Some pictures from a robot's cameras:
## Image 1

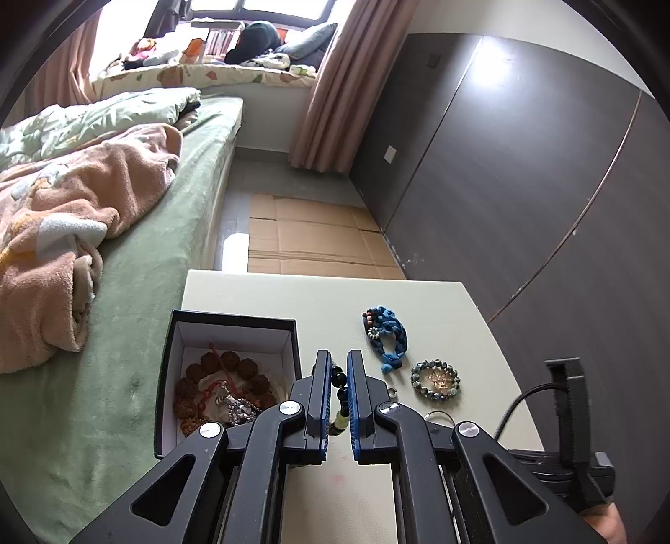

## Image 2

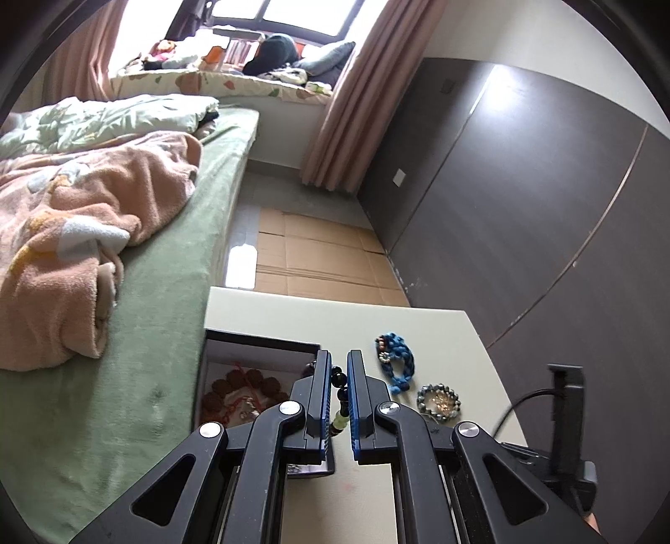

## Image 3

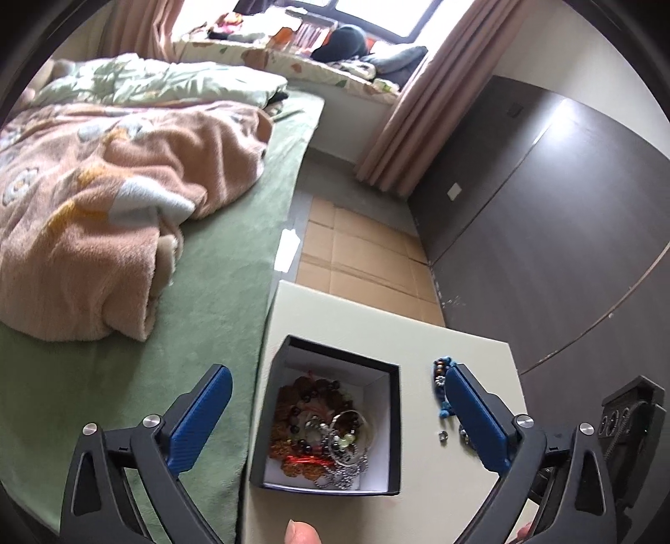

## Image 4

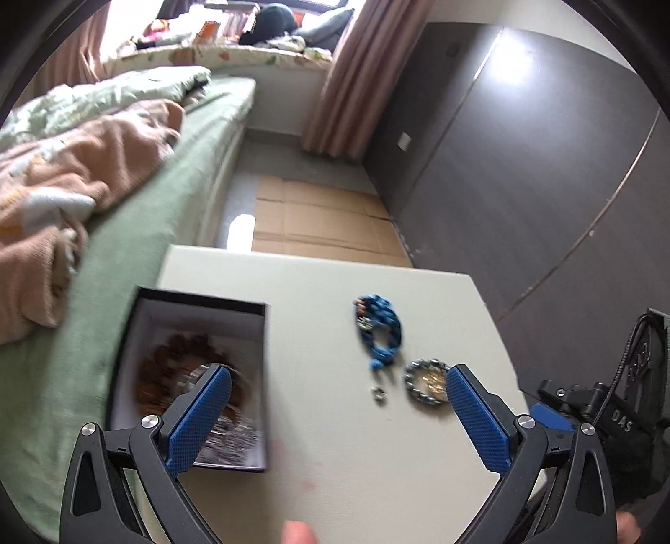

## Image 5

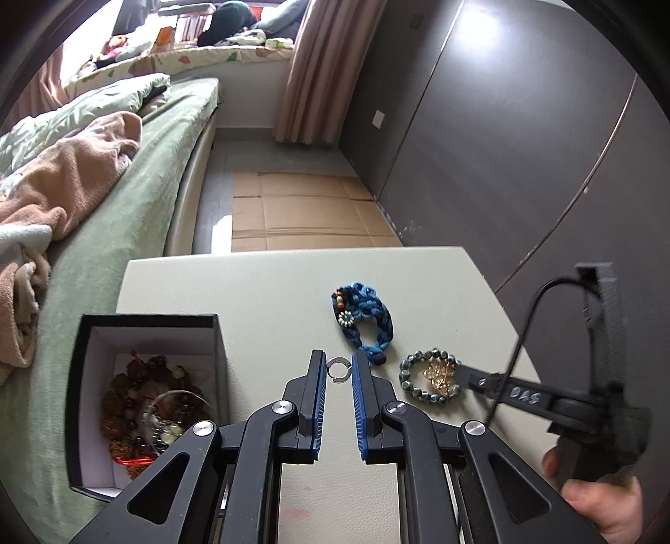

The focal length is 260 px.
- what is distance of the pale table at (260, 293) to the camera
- approx. 22.7 cm
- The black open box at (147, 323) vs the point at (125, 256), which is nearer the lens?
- the black open box at (147, 323)
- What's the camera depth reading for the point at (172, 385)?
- approx. 14.2 cm
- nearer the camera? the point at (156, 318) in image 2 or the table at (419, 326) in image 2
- the point at (156, 318) in image 2
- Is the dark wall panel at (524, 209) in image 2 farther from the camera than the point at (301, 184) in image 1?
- no
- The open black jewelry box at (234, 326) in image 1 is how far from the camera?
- approx. 19.6 cm
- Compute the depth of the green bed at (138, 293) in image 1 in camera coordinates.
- approx. 22.8 cm
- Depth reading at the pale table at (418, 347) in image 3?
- approx. 32.6 cm
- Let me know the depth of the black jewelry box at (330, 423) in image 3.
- approx. 20.2 cm
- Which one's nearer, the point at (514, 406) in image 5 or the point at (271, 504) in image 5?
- the point at (271, 504) in image 5
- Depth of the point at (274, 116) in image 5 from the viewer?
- approx. 131.6 cm
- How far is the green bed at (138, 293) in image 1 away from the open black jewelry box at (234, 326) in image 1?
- approx. 14.7 cm
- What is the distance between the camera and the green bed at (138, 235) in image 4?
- approx. 23.9 cm
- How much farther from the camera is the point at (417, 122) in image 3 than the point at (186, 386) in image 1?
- 104.5 cm
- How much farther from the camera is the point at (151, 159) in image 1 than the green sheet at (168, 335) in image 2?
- 8.4 cm
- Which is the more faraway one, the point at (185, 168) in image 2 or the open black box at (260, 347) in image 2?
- the point at (185, 168) in image 2
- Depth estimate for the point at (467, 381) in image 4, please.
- approx. 8.8 cm
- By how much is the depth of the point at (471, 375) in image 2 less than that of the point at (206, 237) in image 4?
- 21.3 cm
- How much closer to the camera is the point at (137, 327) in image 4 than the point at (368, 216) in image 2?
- 146.2 cm
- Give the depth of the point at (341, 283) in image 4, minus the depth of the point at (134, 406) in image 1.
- 13.9 cm
